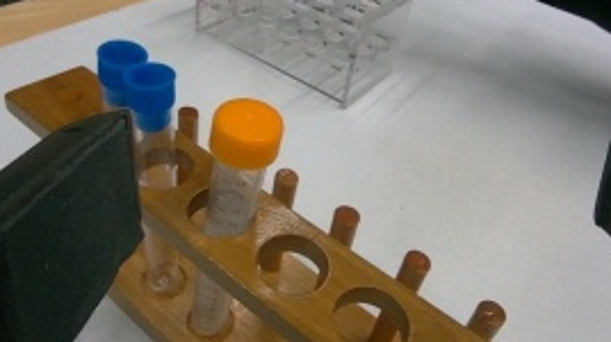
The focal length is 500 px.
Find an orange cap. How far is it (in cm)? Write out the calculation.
Pixel: (249, 124)
Edge pixels: (210, 133), (281, 133)
Apparent span = 281 - 210 = 71 px
Actual span: about 2.0 cm
Distance = focal length * actual span / apparent span = 500 * 2.0 / 71 = 14.1 cm
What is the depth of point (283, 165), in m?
0.313
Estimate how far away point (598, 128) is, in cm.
40.1
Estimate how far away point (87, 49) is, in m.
0.383
